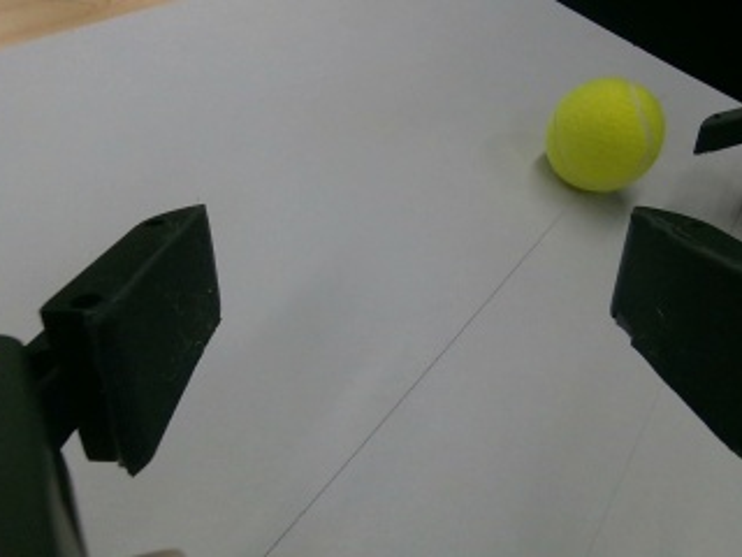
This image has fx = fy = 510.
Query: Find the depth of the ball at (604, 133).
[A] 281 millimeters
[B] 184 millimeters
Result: [A] 281 millimeters
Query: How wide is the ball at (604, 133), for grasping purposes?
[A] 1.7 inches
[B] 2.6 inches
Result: [B] 2.6 inches
